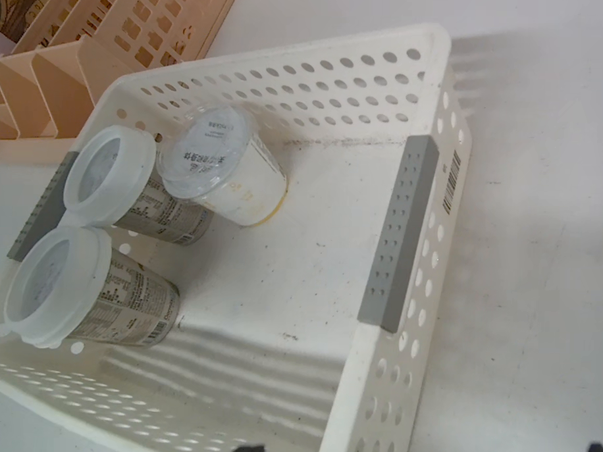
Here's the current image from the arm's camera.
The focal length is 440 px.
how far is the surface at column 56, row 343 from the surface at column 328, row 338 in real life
168mm

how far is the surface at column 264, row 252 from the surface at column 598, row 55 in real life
257mm

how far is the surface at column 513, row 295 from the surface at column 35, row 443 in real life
375mm

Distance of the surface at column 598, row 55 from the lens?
240mm

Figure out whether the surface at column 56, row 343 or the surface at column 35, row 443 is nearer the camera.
the surface at column 56, row 343

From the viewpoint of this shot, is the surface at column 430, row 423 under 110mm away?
no

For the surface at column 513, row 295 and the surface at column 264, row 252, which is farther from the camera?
the surface at column 264, row 252

